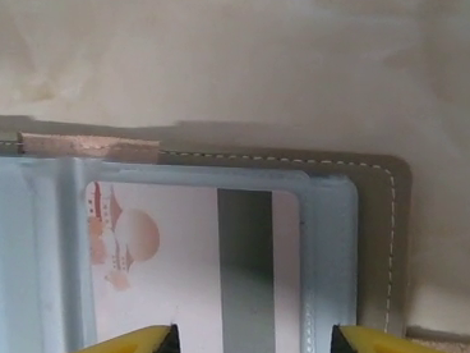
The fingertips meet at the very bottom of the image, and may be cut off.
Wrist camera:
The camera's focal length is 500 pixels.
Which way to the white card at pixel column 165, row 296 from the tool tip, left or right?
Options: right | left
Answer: left
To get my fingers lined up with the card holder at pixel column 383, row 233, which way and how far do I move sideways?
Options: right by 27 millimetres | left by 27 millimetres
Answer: right by 27 millimetres
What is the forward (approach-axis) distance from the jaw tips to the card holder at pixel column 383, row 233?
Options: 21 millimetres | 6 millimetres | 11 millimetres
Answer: 21 millimetres
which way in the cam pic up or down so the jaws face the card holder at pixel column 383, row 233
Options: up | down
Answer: up
